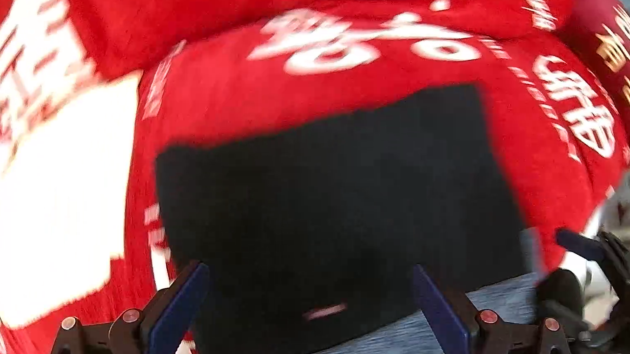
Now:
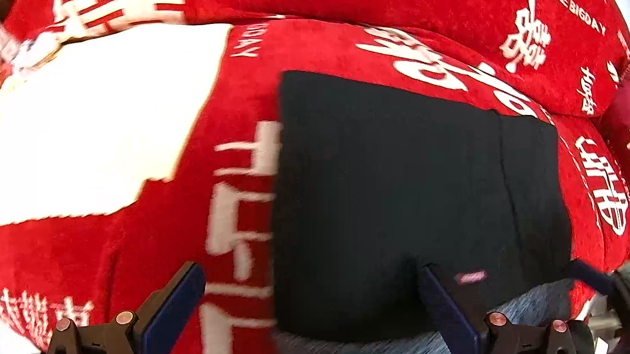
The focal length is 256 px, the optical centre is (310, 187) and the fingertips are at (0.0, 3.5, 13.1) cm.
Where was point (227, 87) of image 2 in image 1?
[143, 156]
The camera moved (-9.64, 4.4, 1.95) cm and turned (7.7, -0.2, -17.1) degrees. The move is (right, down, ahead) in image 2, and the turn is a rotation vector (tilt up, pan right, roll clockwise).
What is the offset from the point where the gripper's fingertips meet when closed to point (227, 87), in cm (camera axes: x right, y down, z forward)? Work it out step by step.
Match in image 1: (143, 156)
Lens distortion: too large to triangulate
Depth: about 24.0 cm
Right of the camera: about -8.6 cm
Down from the camera: about -10.3 cm
Offset = (right, down, depth) - fingertips = (-8.6, -10.3, 24.0) - (0.0, 3.5, 13.1) = (-8.6, -13.8, 10.9) cm
Between the fingers? no
